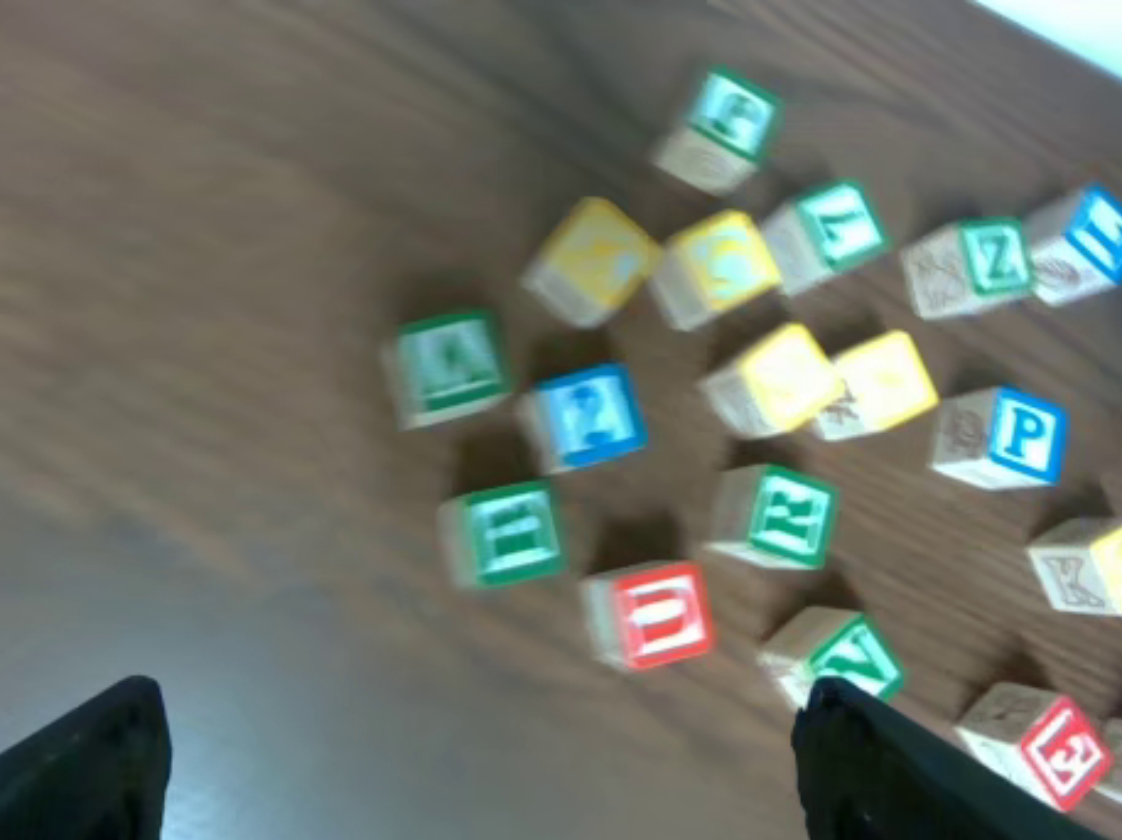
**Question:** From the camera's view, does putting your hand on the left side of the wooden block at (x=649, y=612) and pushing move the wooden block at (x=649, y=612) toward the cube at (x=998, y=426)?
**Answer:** yes

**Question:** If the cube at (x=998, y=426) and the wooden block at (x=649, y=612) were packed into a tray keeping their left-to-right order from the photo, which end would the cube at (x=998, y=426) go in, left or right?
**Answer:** right

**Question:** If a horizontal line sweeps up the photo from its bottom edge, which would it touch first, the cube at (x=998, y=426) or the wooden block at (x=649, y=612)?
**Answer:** the wooden block

